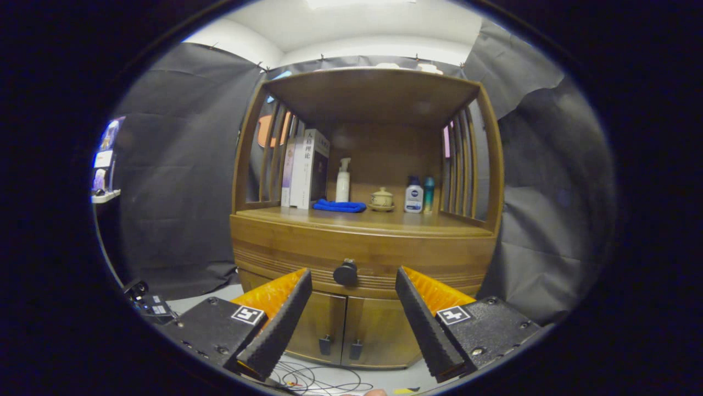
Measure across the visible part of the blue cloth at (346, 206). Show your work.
Real span: about 14.7 cm
Edge pixels: (315, 203), (365, 208)
Apparent span = sqrt((365 - 315)^2 + (208 - 203)^2) = 50 px
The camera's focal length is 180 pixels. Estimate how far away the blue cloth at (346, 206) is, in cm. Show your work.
Distance = focal length * real span / apparent span = 180 * 14.7 / 50 = 52.9 cm
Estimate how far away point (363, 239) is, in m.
0.28
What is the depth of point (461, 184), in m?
0.44
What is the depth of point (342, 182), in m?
0.60
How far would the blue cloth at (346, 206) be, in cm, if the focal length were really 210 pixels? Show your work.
Distance = focal length * real span / apparent span = 210 * 14.7 / 50 = 61.7 cm
